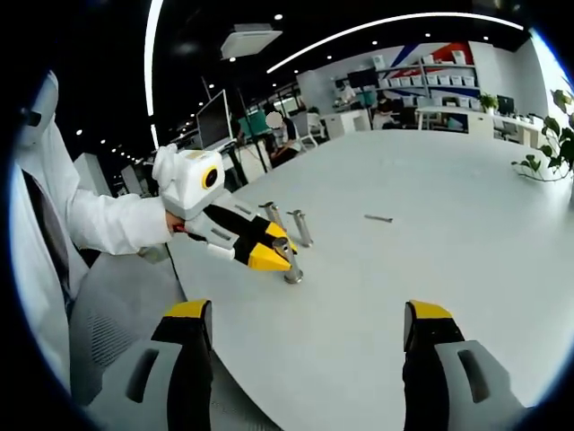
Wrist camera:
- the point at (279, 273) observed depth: 10.7 inches.
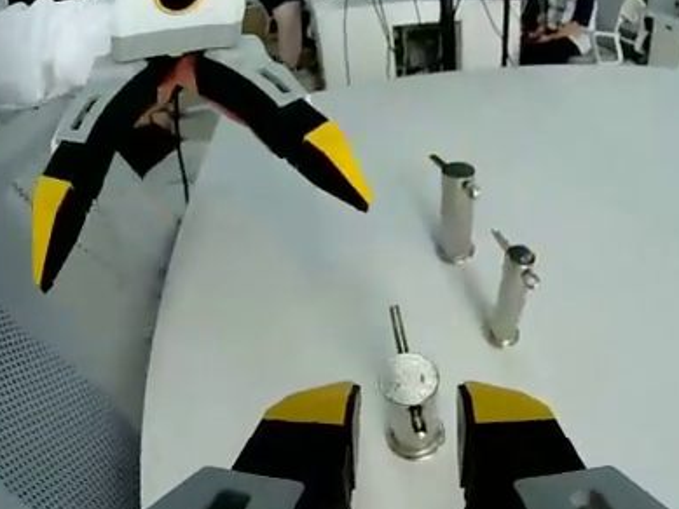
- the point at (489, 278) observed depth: 8.5 inches.
